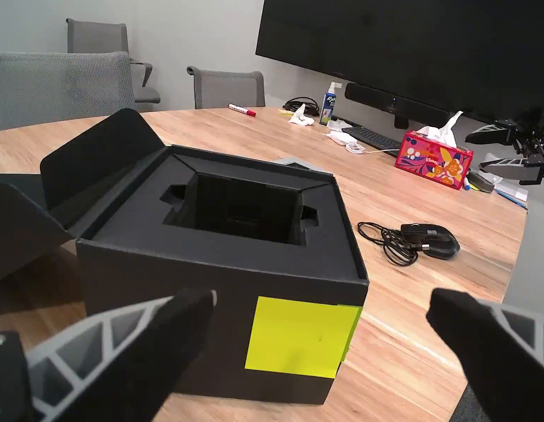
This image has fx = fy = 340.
### Work out how far the point at (x=473, y=123) is from the camera's viewpoint.
approx. 1.26 m

### Given the point at (x=242, y=60) and the point at (x=524, y=307), return the one farther from the camera.
the point at (x=242, y=60)

### what depth is the point at (x=543, y=213) at
approx. 1.18 m

### Depth of the point at (x=368, y=77) from the viewer?
approx. 1.39 m

